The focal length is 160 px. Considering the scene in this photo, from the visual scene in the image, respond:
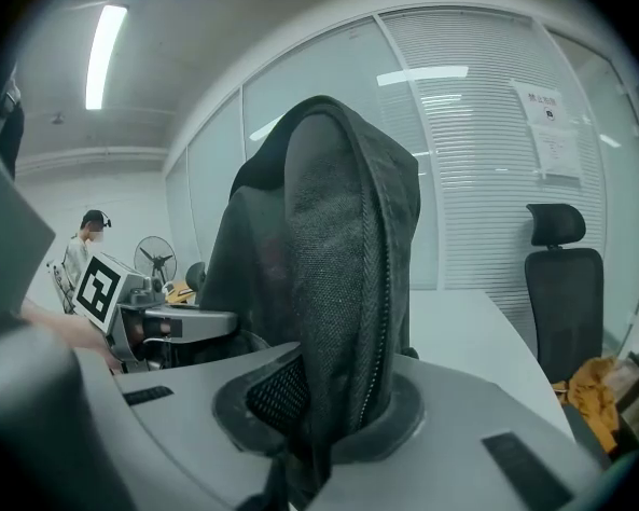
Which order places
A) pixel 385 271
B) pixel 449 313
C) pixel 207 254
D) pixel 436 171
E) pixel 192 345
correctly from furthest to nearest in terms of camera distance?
pixel 207 254 → pixel 436 171 → pixel 449 313 → pixel 192 345 → pixel 385 271

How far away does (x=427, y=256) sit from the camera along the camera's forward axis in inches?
24.80

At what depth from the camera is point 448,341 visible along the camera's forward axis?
346 mm

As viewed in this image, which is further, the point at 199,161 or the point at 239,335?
the point at 199,161

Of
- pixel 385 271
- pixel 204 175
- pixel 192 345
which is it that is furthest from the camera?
pixel 204 175

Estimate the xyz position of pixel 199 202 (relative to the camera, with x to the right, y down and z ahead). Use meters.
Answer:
(-1.170, -0.529, 1.351)

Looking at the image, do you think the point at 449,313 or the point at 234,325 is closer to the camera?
the point at 234,325

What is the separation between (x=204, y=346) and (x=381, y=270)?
0.685 ft

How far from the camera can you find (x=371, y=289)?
7.0cm

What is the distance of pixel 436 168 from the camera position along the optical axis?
0.532 meters

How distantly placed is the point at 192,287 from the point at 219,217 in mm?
726

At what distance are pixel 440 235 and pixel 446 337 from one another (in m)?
0.417

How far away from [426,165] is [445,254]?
38.4 cm

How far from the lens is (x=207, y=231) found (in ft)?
4.472

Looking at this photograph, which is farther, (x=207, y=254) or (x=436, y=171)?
(x=207, y=254)

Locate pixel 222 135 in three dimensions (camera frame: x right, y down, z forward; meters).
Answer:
(-0.793, -0.989, 1.047)

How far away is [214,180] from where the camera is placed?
1176mm

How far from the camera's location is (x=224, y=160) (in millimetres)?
1077

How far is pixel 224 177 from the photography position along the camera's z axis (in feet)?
3.632

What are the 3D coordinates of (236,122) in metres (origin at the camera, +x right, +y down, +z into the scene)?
(-0.623, -1.005, 0.952)

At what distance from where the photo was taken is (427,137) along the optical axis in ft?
1.687

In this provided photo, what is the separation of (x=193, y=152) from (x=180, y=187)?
0.508m

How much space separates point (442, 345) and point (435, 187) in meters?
0.583
